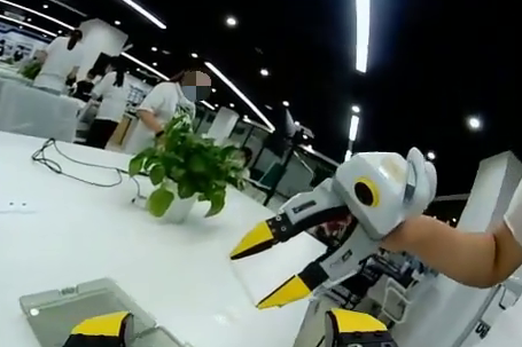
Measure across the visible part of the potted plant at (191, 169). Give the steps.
Real span ≈ 27.6 cm
Opposite edges: (149, 210), (217, 145)
Span in the image = sqrt((217 - 149)^2 + (210 - 145)^2) = 94 px
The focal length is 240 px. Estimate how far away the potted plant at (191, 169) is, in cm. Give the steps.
Depth = focal length * real span / span in the image = 240 * 27.6 / 94 = 70.5 cm
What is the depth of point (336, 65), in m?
2.822
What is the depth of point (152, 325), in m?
0.294
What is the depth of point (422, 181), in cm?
15.0
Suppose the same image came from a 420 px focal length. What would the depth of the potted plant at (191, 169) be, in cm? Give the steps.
Depth = focal length * real span / span in the image = 420 * 27.6 / 94 = 123.3 cm
